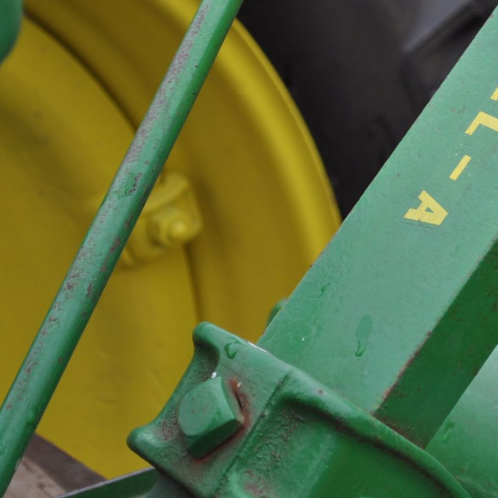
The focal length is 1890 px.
Would a ruler show the hex nut near [207, 417] as wider than 1 cm? Yep
